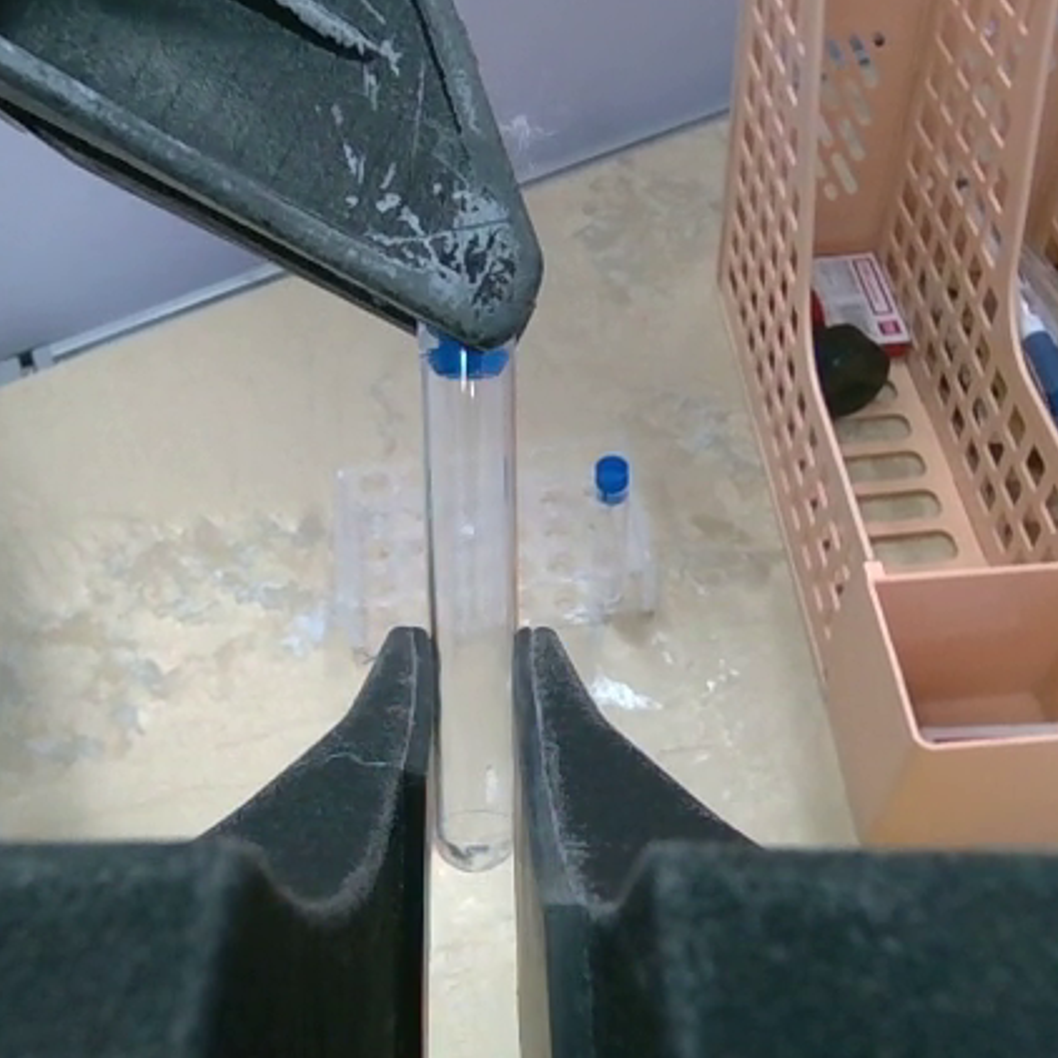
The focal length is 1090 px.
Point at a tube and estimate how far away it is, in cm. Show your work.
Position in the image: (472, 520)
Endpoints: (432, 600), (515, 598)
Apparent size = √((515 − 432)² + (600 − 598)²) = 83 px
True size ≈ 1.1 cm
Distance = focal length × true size ÷ apparent size = 1090 × 1.1 ÷ 83 = 14.4 cm
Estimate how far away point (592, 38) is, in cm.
67.3
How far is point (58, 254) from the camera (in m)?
0.625
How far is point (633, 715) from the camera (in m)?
0.438
